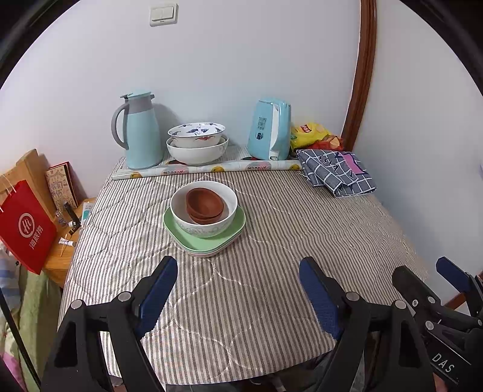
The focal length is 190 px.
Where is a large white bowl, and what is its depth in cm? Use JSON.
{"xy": [196, 152], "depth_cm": 48.0}
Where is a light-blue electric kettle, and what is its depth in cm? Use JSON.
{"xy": [270, 133], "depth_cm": 53.5}
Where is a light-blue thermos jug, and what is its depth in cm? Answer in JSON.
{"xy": [139, 130], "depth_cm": 44.8}
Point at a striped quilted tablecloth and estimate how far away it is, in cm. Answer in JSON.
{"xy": [272, 241], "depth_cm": 36.7}
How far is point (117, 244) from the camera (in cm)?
32.4
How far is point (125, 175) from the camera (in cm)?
47.7
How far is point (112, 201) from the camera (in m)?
0.412
